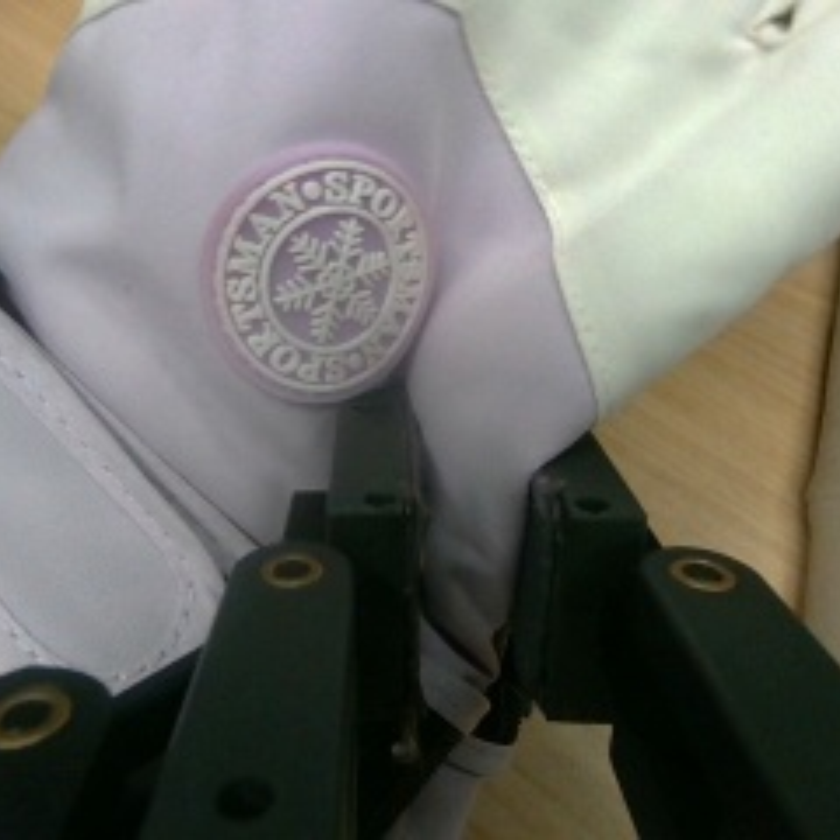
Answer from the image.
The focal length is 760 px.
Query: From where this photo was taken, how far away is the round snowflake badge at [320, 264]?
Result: 8.3 centimeters.
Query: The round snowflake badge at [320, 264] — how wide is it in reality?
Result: 2.4 centimeters.
